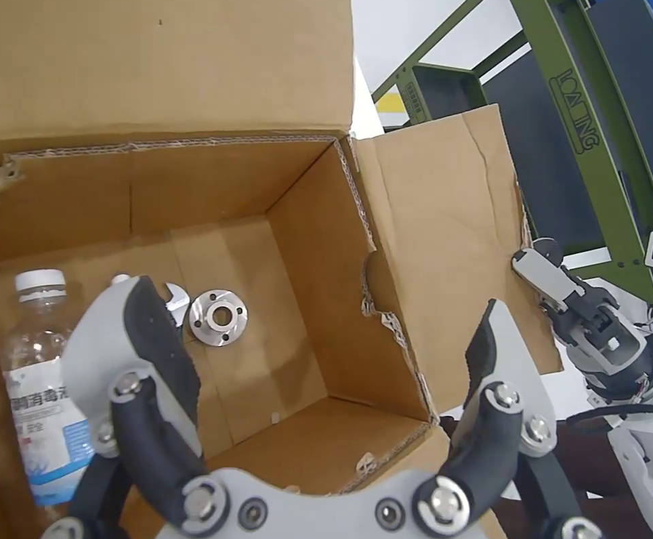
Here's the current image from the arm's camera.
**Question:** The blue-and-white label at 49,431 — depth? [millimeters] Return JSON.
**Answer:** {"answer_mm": 193}

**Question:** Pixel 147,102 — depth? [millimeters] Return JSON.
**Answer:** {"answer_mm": 166}

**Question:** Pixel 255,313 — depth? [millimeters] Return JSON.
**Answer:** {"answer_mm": 344}

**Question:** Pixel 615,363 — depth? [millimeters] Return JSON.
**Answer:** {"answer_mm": 241}

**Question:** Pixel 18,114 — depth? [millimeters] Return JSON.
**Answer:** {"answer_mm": 136}

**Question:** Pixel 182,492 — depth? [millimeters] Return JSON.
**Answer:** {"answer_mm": 58}

